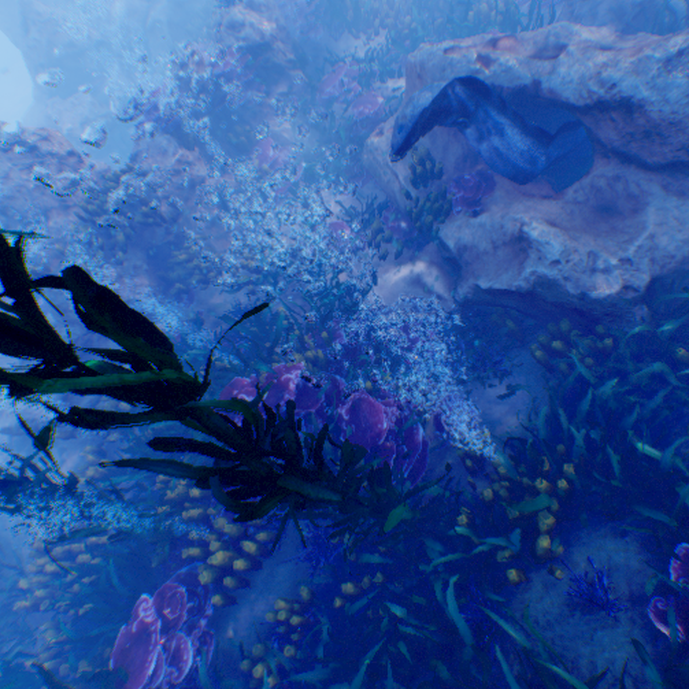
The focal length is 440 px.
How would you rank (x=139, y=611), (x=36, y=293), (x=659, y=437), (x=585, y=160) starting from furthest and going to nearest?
(x=36, y=293)
(x=585, y=160)
(x=139, y=611)
(x=659, y=437)

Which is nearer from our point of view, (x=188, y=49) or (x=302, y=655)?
(x=302, y=655)

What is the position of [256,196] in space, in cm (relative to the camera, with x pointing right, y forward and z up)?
(-201, 1027, 347)

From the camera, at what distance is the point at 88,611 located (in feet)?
22.1

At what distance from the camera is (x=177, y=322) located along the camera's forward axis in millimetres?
9816

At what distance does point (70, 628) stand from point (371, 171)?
9741mm

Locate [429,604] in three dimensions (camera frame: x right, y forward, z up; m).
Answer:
(1.00, 5.14, -3.01)

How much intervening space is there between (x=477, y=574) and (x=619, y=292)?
13.8 ft

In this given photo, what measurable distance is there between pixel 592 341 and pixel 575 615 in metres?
3.56

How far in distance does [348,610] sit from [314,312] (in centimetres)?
529

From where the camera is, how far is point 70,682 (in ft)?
22.5

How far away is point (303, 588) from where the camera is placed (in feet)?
19.4

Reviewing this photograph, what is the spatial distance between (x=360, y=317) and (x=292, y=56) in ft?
24.2

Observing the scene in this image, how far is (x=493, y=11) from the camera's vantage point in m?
9.80

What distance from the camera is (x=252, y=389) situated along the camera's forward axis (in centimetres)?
668

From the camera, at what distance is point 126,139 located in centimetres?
1909

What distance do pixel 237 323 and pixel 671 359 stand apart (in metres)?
6.23

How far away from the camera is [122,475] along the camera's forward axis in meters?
7.56

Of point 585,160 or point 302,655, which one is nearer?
point 302,655

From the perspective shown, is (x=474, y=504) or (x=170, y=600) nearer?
(x=474, y=504)

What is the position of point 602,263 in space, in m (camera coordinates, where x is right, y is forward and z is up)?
(3.61, 5.84, 1.14)

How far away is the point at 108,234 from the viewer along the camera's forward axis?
939 centimetres

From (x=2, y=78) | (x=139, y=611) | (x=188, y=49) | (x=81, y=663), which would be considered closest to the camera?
(x=139, y=611)
